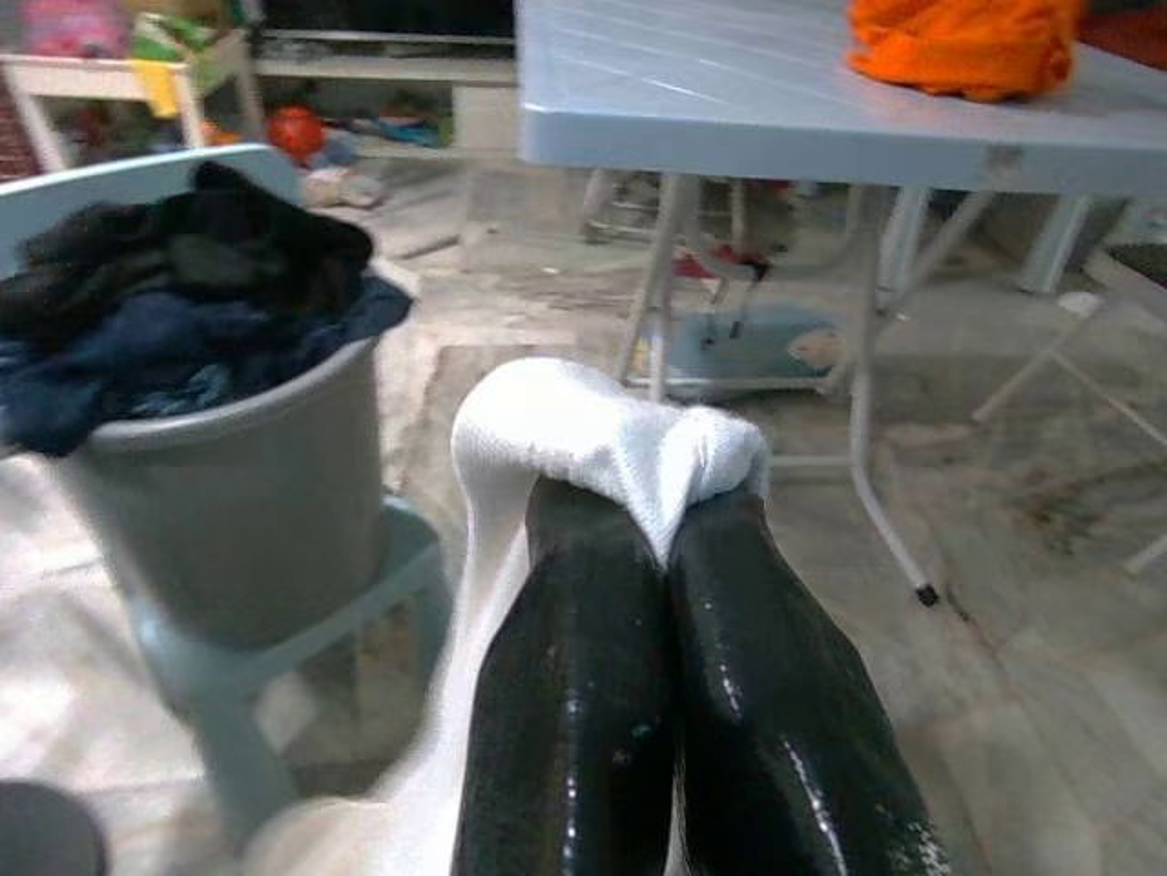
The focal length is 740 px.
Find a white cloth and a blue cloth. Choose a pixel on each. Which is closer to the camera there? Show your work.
White cloth: at (553, 418), depth ≈ 8.8 cm
Blue cloth: at (172, 354), depth ≈ 50.6 cm
Comparison: 8.8 < 50.6
Closer: white cloth
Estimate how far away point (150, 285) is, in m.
0.53
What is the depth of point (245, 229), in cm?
59.9
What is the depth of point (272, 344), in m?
0.55
